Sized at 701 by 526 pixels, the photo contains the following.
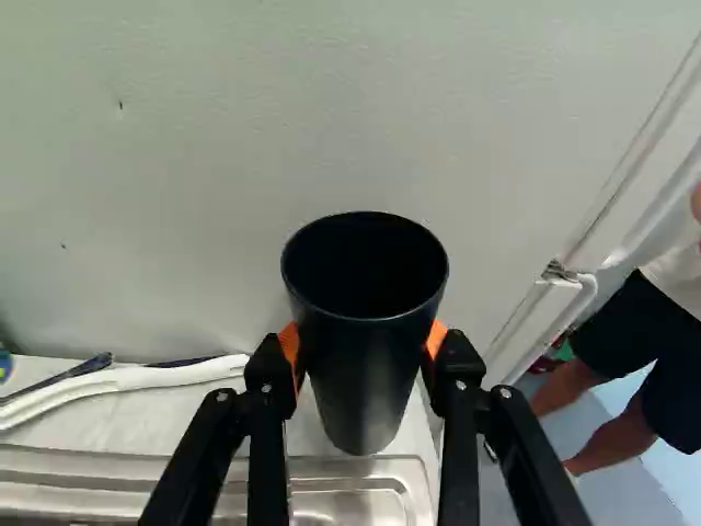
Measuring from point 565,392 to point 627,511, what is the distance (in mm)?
581

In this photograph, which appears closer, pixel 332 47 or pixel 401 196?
pixel 332 47

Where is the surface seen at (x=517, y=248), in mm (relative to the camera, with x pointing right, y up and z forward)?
(145, 23, 241)

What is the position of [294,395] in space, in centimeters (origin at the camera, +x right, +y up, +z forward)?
(-3.3, -6.0, 13.0)

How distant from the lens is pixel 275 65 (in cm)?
15.4

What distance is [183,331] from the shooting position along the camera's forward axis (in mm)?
275

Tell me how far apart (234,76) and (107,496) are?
327mm

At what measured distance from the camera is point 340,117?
17.2cm

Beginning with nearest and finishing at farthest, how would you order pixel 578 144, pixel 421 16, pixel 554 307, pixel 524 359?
pixel 421 16, pixel 578 144, pixel 554 307, pixel 524 359

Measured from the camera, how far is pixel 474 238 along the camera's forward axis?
0.232 meters

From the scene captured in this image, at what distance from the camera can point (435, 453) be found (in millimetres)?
278

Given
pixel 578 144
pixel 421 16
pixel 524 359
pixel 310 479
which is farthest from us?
pixel 524 359

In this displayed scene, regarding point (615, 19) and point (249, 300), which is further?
point (249, 300)

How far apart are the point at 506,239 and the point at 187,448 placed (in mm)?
258

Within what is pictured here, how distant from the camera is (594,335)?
35.95 inches

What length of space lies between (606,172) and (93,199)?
15.53 inches

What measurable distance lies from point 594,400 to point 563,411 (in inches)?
10.62

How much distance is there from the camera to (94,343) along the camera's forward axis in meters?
0.276

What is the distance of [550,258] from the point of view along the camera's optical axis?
0.249m

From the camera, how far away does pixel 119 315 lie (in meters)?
0.256

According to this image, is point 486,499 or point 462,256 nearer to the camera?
point 462,256

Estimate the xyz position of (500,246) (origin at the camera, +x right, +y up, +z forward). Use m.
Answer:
(0.127, 0.025, 0.238)

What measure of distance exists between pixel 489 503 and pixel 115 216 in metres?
1.419
